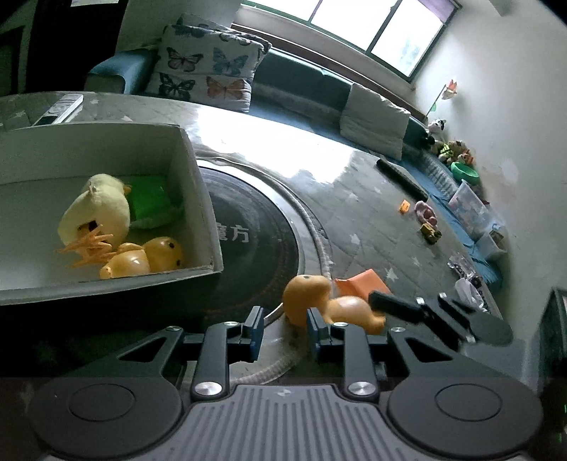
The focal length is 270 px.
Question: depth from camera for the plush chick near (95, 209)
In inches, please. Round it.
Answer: It's about 6 inches away.

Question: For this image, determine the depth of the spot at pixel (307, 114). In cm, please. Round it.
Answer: Around 169 centimeters.

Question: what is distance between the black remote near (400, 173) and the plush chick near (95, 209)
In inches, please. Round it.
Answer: Estimated: 25 inches.

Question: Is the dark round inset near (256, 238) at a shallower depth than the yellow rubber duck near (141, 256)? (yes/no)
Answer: No

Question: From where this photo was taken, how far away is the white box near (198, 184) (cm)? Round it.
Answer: Maybe 20 centimeters.

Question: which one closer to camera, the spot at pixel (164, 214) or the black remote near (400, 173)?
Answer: The spot at pixel (164, 214) is in front.

